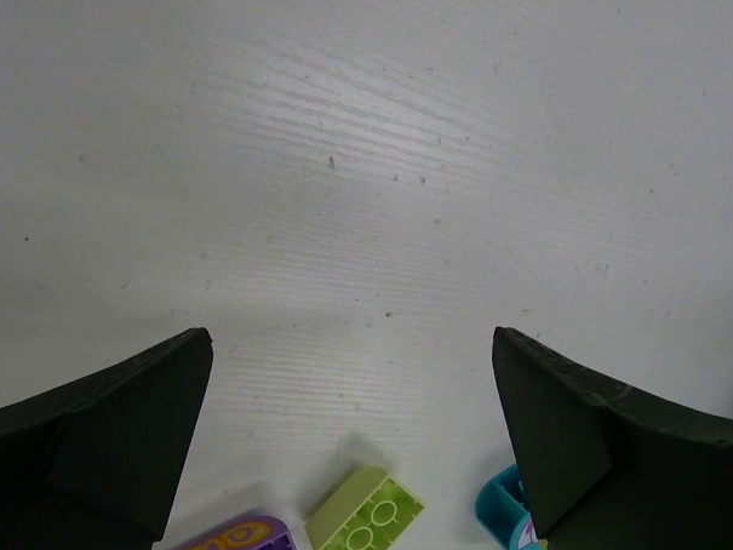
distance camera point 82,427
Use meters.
0.084

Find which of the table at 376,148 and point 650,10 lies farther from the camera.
point 650,10

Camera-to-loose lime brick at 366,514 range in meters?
0.215

